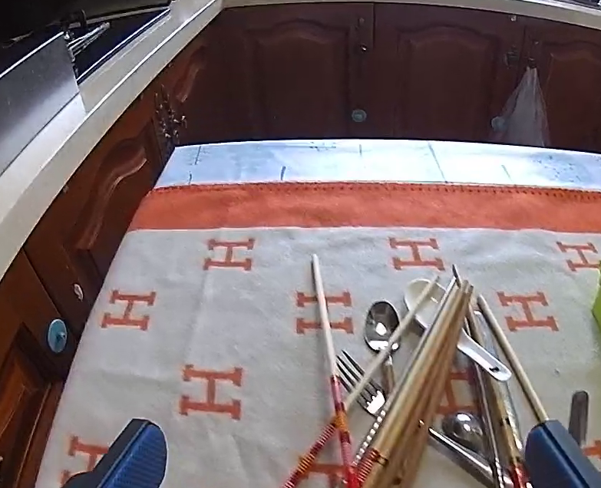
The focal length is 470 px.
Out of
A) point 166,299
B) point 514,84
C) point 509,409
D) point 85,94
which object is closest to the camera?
point 509,409

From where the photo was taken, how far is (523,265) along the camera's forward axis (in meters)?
0.410

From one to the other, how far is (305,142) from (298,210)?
151mm

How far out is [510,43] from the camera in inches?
38.90

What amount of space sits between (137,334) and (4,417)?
173 mm

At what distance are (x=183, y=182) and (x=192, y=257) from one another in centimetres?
14.1

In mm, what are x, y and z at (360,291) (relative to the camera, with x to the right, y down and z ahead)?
(51, 40, 399)

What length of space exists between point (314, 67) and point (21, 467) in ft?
3.296

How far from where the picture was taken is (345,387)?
329 millimetres

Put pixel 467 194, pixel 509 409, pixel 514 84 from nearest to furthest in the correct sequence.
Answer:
pixel 509 409, pixel 467 194, pixel 514 84

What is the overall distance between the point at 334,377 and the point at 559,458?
0.255 metres

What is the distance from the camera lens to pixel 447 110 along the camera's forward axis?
3.702 feet

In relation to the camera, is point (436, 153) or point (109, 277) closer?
point (109, 277)

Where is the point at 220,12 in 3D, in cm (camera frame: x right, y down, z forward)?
(-19.4, -54.0, 100.4)

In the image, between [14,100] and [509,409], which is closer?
[509,409]

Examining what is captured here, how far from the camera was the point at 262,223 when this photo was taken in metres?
0.475

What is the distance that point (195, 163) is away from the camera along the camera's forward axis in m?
0.580

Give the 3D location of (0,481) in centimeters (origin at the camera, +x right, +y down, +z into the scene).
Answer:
(-28.8, 21.0, 33.6)

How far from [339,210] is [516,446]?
28.9 centimetres

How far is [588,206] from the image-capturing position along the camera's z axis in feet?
1.565

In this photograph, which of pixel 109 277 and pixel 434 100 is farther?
pixel 434 100

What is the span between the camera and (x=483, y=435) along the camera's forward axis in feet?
0.940

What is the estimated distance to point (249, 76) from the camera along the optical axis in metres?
1.107
